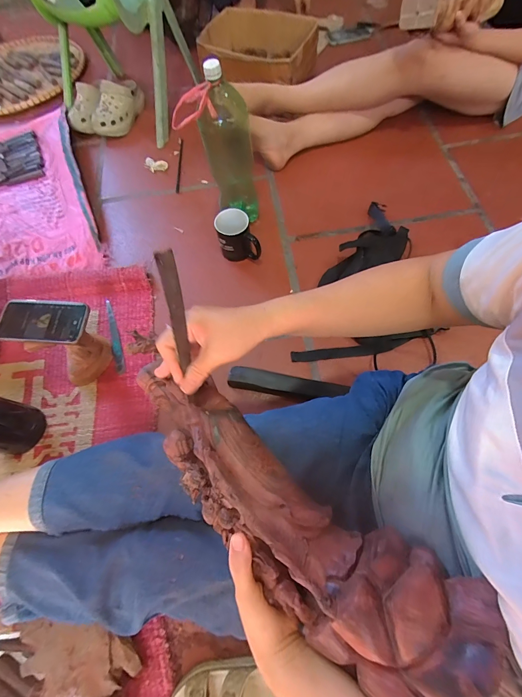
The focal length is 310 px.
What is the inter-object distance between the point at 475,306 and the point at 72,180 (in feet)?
3.303

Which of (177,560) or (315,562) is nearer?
(315,562)

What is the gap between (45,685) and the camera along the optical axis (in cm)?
42.3

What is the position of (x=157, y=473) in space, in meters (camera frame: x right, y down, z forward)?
(-0.133, 0.160, 0.396)

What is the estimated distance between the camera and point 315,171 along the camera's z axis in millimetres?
842

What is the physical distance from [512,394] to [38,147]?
1328 millimetres

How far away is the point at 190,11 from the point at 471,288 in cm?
138.4

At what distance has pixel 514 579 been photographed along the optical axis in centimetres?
19.6

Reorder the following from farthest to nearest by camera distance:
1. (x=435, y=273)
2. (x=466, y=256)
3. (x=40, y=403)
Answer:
(x=40, y=403) > (x=435, y=273) > (x=466, y=256)

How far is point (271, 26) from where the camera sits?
3.042ft

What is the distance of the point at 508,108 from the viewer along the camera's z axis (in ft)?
2.864

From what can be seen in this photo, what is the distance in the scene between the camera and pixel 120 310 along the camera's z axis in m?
0.735

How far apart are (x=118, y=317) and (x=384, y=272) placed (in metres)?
0.613

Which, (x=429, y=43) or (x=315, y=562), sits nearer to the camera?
(x=315, y=562)

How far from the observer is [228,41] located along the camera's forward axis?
0.997 meters

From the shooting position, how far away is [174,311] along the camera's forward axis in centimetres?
28.7

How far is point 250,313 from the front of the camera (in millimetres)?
322

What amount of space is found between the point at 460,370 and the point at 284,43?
1.156 meters

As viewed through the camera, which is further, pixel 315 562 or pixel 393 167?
pixel 393 167

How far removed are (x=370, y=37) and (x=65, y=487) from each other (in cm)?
161.7

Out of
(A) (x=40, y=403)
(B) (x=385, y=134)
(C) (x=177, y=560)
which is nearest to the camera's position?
(C) (x=177, y=560)

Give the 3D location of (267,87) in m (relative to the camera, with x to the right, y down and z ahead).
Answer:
(0.016, -0.690, 0.814)

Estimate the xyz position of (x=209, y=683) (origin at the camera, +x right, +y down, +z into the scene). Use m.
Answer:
(-0.076, 0.495, 0.455)
